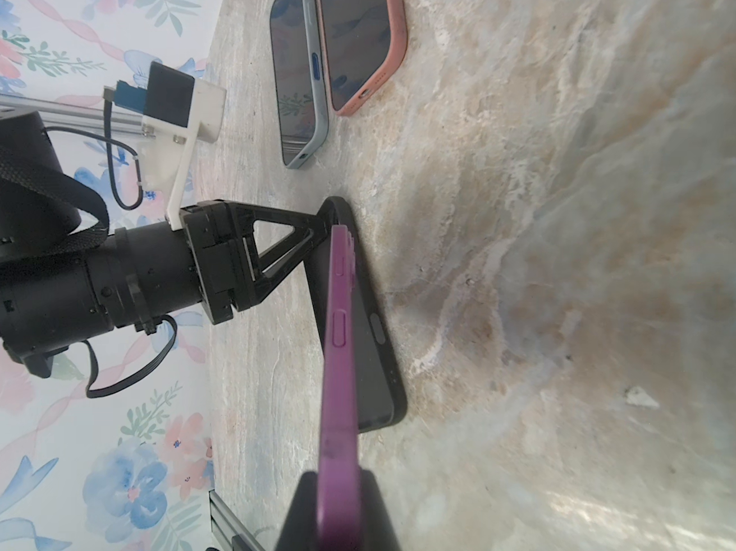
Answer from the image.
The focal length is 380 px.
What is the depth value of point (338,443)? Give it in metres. Approximately 0.075 m.
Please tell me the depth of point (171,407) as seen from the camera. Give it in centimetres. Approximately 70.9 cm.
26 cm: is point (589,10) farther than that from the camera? Nope.
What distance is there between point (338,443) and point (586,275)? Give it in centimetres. Approximately 11.0 cm.
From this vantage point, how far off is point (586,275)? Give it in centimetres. Approximately 14.1 cm.
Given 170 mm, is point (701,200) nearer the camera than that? Yep.
